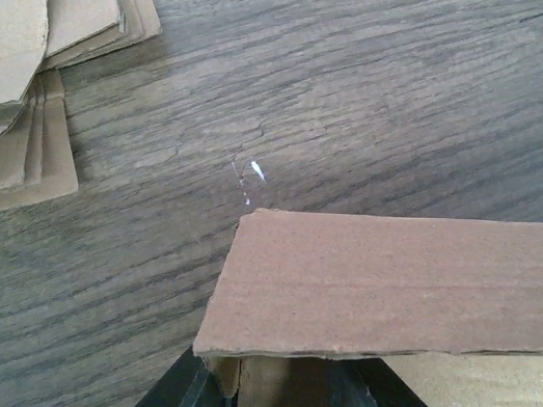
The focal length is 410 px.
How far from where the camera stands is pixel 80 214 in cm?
19.6

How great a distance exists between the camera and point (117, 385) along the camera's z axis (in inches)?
6.95

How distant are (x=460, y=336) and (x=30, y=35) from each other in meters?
0.212

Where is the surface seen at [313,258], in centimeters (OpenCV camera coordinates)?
(0.9, 1.2, 8.9)

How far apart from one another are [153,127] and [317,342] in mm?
171

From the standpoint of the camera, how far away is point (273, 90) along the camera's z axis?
0.728 feet

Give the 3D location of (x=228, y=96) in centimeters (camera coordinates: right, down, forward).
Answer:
(-2.3, -5.8, 21.9)

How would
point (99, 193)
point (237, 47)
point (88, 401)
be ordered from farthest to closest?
point (237, 47)
point (99, 193)
point (88, 401)

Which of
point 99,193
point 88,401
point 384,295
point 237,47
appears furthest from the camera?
point 237,47

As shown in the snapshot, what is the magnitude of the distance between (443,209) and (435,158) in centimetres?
2.8

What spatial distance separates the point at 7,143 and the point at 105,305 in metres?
0.082

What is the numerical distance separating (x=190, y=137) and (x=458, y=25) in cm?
17.4

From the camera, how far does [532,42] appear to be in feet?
0.795

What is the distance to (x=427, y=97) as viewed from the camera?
22.7 cm

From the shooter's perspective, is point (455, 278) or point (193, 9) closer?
point (455, 278)

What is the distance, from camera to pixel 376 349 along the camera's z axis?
0.068 m

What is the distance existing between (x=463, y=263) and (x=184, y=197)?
14.2 centimetres

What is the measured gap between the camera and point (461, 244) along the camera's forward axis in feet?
0.316

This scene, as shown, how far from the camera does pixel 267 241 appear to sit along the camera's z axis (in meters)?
0.094

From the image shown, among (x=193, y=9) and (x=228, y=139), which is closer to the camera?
(x=228, y=139)

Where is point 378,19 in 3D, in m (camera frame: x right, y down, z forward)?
(0.064, -0.109, 0.240)

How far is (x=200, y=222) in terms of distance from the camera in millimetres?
199

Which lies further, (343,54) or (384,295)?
(343,54)
